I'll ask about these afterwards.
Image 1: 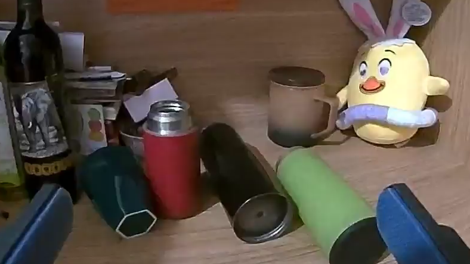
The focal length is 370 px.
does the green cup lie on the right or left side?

right

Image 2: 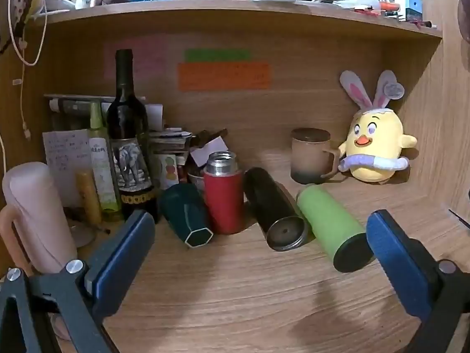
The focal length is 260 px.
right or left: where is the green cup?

right

